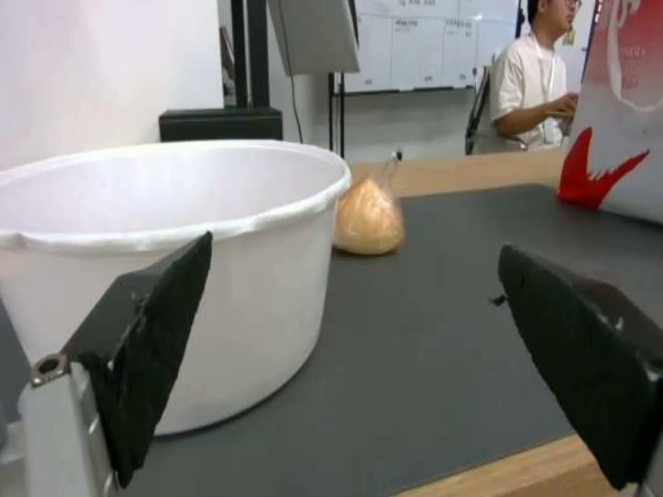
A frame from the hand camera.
<question>I need to know: is the spot at (108, 217) nearer the camera than the spot at (49, 66) is? Answer yes or no.</question>
<answer>yes</answer>
<question>What's the depth of the spot at (601, 35) in this frame in metres? A rough figure will do.</question>
<answer>0.46 m</answer>
<question>how far apart the spot at (520, 55) and the spot at (177, 60)
Give it in metres. A rough figure will do.</question>
<answer>1.98 m</answer>
<question>Measure how far the spot at (529, 81) and the spot at (601, 35) are from each other. Give it in metres. A rough figure will do.</question>
<answer>1.86 m</answer>
<question>From this vantage point, how far off is the spot at (529, 81) in metres? A rough figure will do.</question>
<answer>2.09 m</answer>
<question>Depth order question: does the spot at (520, 55) come after the spot at (177, 60) going away from the camera? Answer yes or no.</question>
<answer>yes</answer>
<question>Is the spot at (46, 148) less than 0.3 m away from where the picture was taken? Answer yes or no.</question>
<answer>no</answer>
